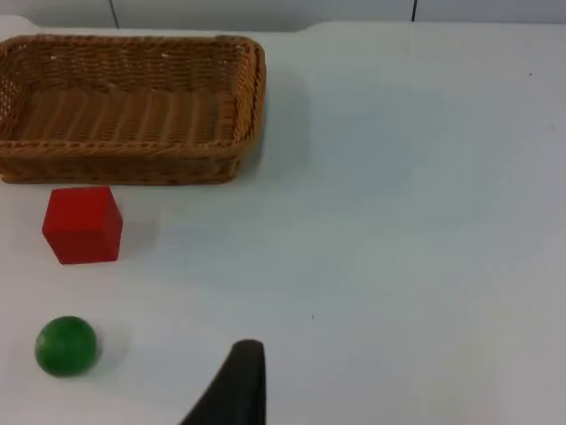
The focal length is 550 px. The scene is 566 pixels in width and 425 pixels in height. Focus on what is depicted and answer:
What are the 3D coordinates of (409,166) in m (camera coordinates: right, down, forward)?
(0.130, -0.047, 0.570)

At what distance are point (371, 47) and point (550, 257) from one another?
0.35 metres

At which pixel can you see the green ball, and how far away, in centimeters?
(66, 344), 40.1 centimeters

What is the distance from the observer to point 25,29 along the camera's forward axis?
0.75 meters

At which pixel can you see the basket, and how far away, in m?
(119, 168), 0.528 m

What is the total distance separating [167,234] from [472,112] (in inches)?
14.27

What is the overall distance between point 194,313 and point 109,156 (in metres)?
0.16

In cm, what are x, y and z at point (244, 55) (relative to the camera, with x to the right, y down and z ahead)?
(-4.2, -17.1, 60.8)

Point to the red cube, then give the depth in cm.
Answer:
(83,225), 45.9 cm

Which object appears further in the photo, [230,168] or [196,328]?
[230,168]

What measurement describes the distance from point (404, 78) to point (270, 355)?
1.288 ft

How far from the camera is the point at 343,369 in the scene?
0.42 m

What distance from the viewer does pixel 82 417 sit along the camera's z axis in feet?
1.32

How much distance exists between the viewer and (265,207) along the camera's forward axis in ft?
1.76

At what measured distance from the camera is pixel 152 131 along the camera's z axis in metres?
0.59

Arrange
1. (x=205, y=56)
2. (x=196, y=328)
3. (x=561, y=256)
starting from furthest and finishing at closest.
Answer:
(x=205, y=56)
(x=561, y=256)
(x=196, y=328)

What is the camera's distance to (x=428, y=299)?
466 millimetres

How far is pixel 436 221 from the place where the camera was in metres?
0.52

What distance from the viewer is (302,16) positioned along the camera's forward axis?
76.0 centimetres

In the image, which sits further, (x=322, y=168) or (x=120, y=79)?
(x=120, y=79)
